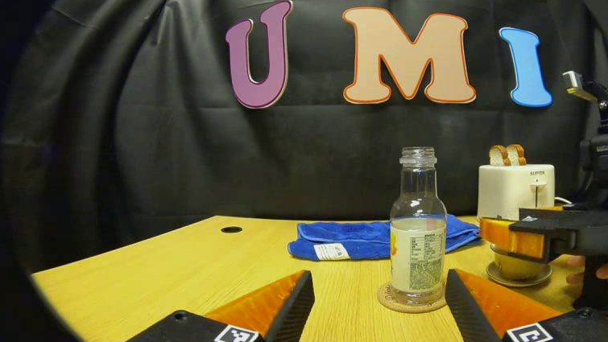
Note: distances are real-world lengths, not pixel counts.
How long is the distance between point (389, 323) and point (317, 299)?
0.327 feet

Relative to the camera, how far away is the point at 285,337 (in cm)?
9.2

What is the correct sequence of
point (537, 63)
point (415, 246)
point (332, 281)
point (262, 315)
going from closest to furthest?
1. point (262, 315)
2. point (415, 246)
3. point (332, 281)
4. point (537, 63)

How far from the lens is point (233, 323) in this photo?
0.091m

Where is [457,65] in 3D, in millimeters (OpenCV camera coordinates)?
(374, -312, 518)

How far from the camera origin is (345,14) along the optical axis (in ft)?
1.895

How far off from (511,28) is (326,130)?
66.6 centimetres

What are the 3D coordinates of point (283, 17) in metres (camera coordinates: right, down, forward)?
(-0.082, -0.421, 0.535)

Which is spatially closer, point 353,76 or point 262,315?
point 262,315

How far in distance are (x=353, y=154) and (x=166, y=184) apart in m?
0.612

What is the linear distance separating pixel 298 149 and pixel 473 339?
2.050 feet

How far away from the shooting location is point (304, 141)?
0.660 m

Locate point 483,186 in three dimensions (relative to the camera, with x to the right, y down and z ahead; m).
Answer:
(0.415, 0.046, 0.495)

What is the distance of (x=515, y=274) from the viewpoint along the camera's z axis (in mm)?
217

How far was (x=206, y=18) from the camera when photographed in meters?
0.710

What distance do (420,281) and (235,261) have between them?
0.327 m

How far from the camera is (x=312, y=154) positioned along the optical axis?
66.5 cm

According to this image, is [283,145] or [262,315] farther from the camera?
[283,145]

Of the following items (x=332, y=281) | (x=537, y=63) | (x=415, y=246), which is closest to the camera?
(x=415, y=246)

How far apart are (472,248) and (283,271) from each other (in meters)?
0.336

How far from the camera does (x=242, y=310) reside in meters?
0.103

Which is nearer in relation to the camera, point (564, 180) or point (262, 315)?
point (262, 315)

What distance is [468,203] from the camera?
22.72 inches
